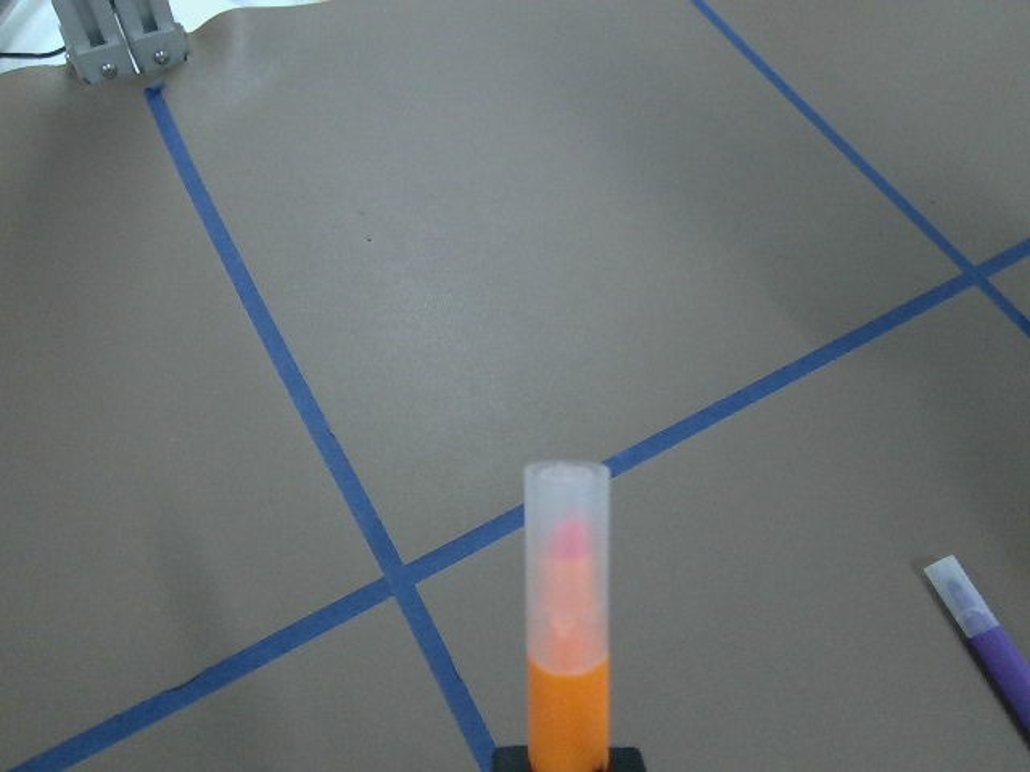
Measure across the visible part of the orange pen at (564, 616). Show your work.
Real size ≈ 1.5 cm
Endpoints: (527, 616), (607, 616)
Size in pixels = 607 − 527 = 80 px
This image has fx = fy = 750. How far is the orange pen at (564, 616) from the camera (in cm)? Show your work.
Depth = focal length × real size ÷ size in pixels = 750 × 1.5 ÷ 80 = 14.1 cm
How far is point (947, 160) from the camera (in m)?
0.516
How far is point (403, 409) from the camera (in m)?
0.382
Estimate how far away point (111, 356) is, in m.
0.381
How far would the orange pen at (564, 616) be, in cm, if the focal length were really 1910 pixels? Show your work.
Depth = focal length × real size ÷ size in pixels = 1910 × 1.5 ÷ 80 = 35.8 cm
